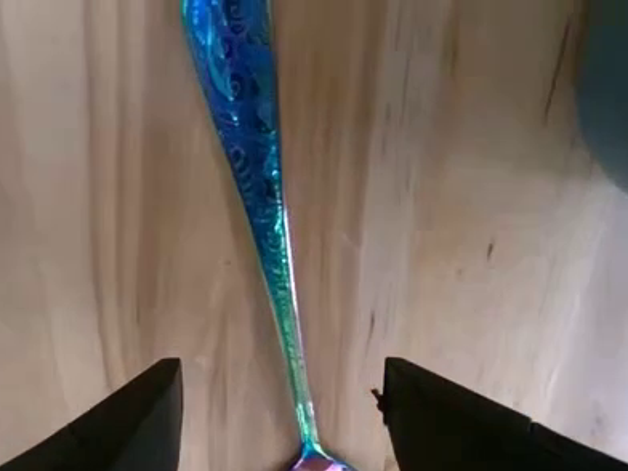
In the pointing direction, the distance still to close between the jaws and the iridescent spoon at pixel (271, 258) is 2 centimeters.
The gripper, to aim squarely at the iridescent spoon at pixel (271, 258), must move in the image up.
